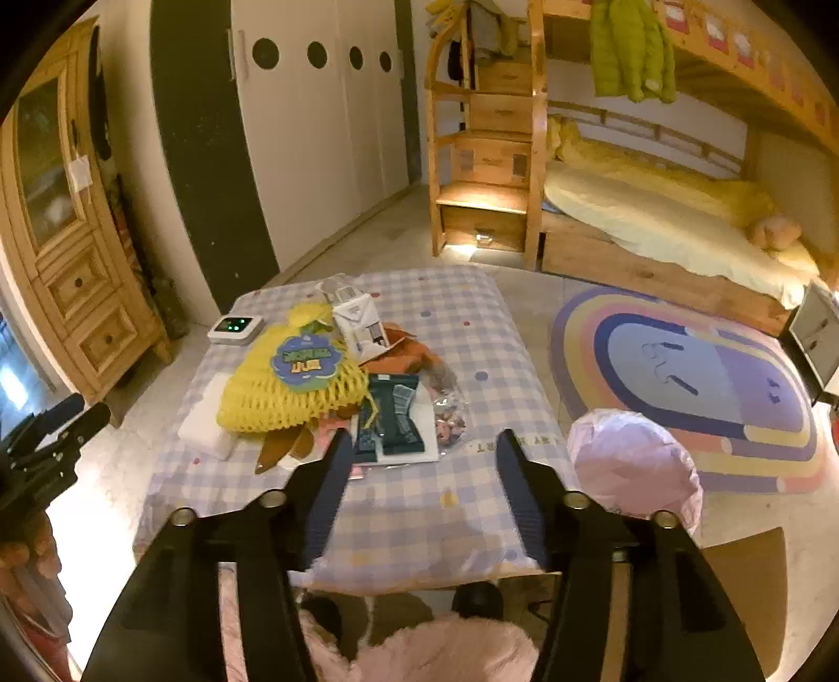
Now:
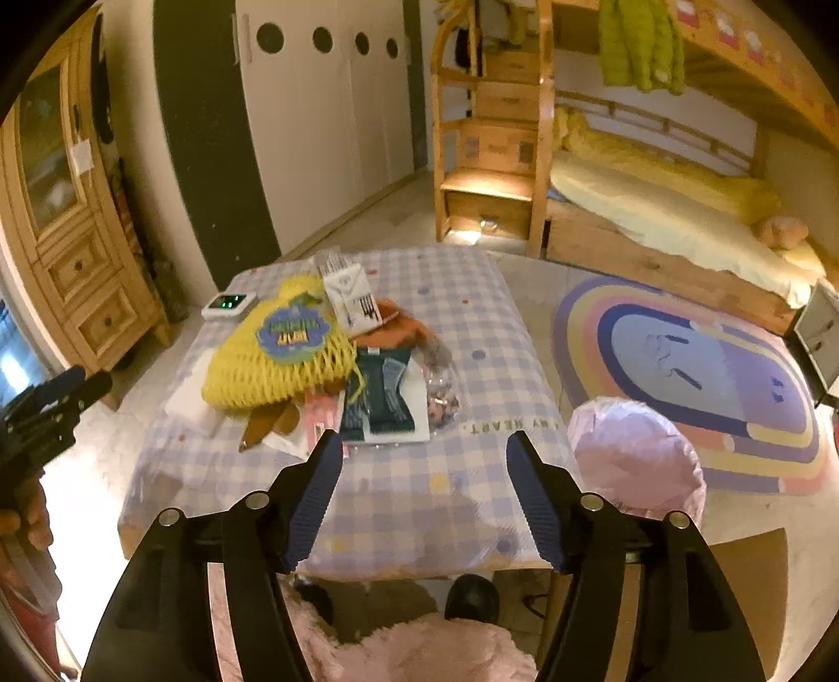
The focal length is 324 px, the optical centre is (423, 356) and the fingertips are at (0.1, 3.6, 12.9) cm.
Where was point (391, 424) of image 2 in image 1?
[402, 446]
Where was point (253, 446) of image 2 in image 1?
[269, 469]
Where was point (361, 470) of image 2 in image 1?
[375, 490]
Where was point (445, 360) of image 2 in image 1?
[451, 382]
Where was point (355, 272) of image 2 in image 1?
[363, 301]
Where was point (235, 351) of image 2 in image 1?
[249, 378]
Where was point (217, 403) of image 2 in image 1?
[233, 428]
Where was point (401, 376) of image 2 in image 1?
[410, 401]
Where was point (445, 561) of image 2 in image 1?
[457, 571]
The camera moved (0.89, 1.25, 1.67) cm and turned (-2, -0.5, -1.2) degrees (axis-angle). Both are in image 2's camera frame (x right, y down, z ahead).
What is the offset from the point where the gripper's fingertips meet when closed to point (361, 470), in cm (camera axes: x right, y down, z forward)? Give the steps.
In image 1: (375, 490)
Lens distortion: small
With the camera's turn undone = (375, 490) rotated by (2, 0.5, 1.2) degrees = (376, 476)
Disparity in x = 376 - 361 = 15 px
Pixels from centre = 376 - 423 = -47 px
Depth = (focal length * move right - pixels from centre * move ahead) / disparity = (324 * 0.89 - (-47) * 1.67) / 15 = (288.36 - (-78.49)) / 15 = 366.85 / 15 = 24.5 cm
Right of the camera: about -5.0 cm
Down from the camera: about 9.1 cm
Offset = (right, down, depth) - fingertips = (-5.0, 9.1, 24.5) - (0.1, 3.6, 12.9) = (-5.1, 5.5, 11.6) cm
Between the fingers? no
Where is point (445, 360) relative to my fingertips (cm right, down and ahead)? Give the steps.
In image 1: (451, 382)
Lens distortion: too large to triangulate
Depth by eye: about 31.6 cm
Right of the camera = (x - centre x) * depth / focal length = (445 - 423) * 31.6 / 324 = 2.1 cm
Down from the camera = (y - centre y) * depth / focal length = (360 - 356) * 31.6 / 324 = 0.4 cm
Offset = (right, down, depth) - fingertips = (2.1, 0.4, 31.6) - (0.1, 3.6, 12.9) = (2.0, -3.2, 18.7) cm
Between the fingers? no
